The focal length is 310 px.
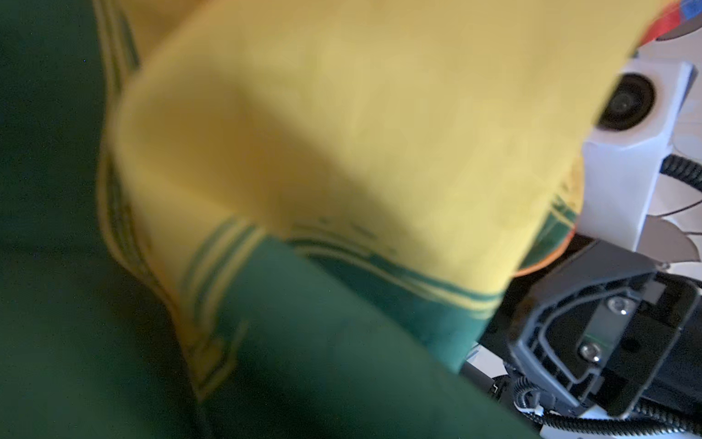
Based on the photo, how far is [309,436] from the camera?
2.52 inches

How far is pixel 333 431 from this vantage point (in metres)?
0.063

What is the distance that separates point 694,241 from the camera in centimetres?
58.6

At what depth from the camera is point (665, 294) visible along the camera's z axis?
0.493 feet

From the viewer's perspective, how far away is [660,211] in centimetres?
62.0

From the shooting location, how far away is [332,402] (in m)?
0.063
